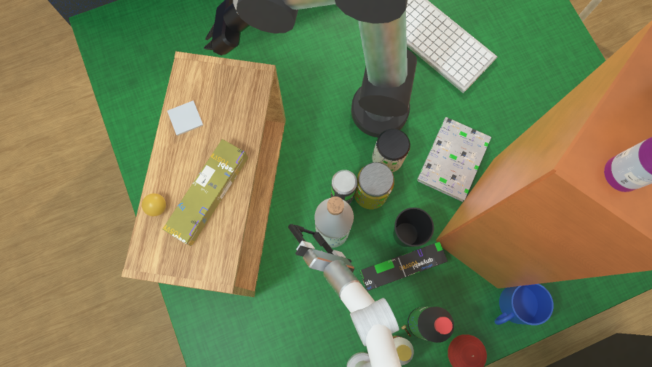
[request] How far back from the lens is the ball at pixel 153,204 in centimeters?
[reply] Around 85.1 centimetres.
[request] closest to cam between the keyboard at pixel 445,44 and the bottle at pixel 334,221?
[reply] The bottle.
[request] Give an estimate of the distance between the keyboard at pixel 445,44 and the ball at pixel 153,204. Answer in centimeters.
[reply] Around 81.6 centimetres.
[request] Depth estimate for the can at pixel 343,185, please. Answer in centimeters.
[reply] Around 105.7 centimetres.
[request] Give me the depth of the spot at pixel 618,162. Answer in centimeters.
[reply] Around 54.2 centimetres.
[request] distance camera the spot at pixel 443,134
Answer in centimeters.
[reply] Around 120.9 centimetres.
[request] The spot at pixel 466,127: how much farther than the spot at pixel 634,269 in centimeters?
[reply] Around 57.9 centimetres.
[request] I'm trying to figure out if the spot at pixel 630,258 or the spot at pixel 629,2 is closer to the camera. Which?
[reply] The spot at pixel 630,258.
